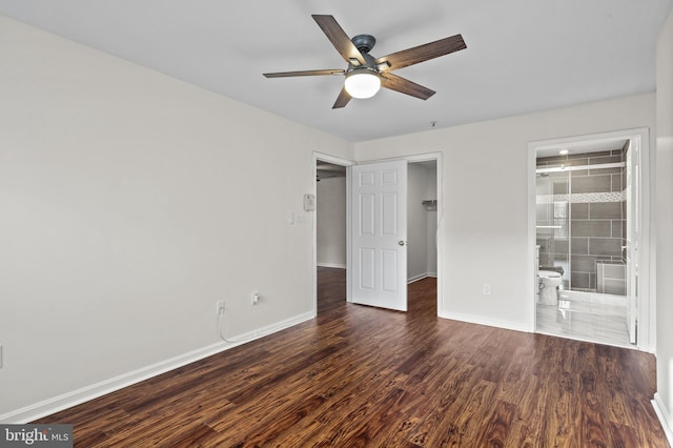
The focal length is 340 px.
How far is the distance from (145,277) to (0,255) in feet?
2.82

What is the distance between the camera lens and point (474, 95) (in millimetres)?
3197

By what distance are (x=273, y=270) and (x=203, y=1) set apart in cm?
262

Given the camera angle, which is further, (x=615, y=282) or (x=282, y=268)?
(x=615, y=282)

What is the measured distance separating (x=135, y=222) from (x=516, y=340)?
12.3 ft

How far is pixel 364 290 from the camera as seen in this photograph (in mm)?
5020

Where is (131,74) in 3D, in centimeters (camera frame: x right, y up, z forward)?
(-157, 115, 260)

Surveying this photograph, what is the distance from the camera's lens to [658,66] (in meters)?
2.21

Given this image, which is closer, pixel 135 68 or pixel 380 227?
pixel 135 68

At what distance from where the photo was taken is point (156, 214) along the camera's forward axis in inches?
108

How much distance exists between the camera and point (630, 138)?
330 cm

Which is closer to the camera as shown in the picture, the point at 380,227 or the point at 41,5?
the point at 41,5

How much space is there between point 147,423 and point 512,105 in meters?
4.10

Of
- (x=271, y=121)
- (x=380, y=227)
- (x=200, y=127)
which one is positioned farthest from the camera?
(x=380, y=227)

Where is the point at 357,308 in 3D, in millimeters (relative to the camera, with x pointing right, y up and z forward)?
(291, -1202, 4816)

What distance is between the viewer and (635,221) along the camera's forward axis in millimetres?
3299

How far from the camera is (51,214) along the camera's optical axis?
2.20 metres

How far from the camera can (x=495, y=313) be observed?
4.00 m

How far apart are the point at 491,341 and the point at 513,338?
288 mm

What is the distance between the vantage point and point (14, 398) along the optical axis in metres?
2.05

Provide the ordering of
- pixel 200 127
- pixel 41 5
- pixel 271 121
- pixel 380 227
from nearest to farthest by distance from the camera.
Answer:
pixel 41 5
pixel 200 127
pixel 271 121
pixel 380 227

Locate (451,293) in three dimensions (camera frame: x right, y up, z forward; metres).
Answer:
(1.46, -0.89, 4.30)

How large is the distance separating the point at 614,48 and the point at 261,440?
3.42 m
